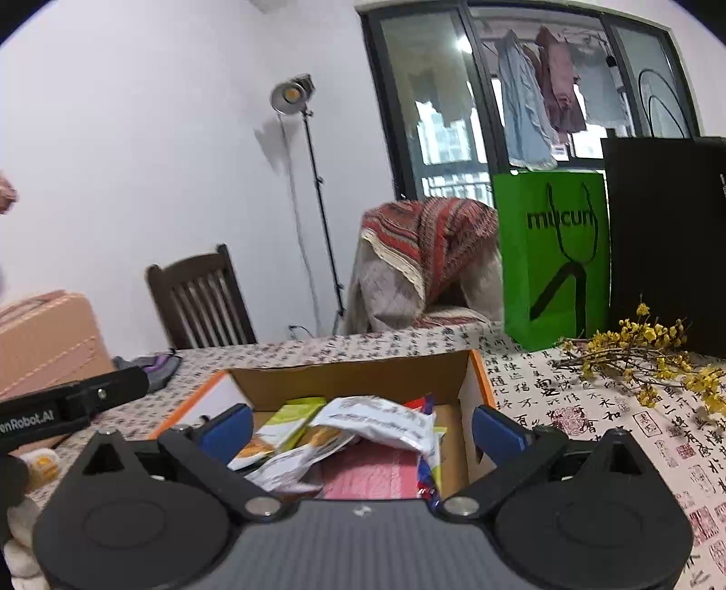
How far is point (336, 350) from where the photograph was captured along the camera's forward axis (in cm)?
62.3

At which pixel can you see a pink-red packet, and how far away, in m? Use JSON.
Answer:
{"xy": [372, 474], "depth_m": 0.209}

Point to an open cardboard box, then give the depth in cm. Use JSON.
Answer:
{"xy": [345, 377], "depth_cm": 40.8}

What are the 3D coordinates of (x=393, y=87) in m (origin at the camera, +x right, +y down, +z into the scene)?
(0.169, -1.400, 1.596)

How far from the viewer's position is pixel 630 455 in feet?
0.202

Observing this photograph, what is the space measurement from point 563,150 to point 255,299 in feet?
11.252

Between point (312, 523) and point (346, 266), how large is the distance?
177.8 cm

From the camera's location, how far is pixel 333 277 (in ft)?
5.937

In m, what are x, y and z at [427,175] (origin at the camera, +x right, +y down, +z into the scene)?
(0.430, -1.033, 2.096)

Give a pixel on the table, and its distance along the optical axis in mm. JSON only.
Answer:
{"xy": [567, 390], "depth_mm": 361}

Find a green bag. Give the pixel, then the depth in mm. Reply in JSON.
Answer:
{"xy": [551, 259], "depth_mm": 429}

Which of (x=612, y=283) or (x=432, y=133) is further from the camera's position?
(x=432, y=133)

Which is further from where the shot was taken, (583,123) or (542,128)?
(583,123)

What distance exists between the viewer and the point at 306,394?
0.429m

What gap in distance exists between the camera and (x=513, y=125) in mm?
2004

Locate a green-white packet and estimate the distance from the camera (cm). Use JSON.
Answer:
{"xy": [291, 422], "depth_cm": 36.6}

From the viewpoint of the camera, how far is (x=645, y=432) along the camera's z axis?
25.1 centimetres

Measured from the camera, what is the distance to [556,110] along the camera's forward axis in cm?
205.3

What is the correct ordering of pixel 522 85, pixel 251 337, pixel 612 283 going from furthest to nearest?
pixel 522 85, pixel 251 337, pixel 612 283

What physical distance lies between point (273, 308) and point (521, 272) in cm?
132.0

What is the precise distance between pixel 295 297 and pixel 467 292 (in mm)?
1007

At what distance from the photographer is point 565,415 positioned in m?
0.323
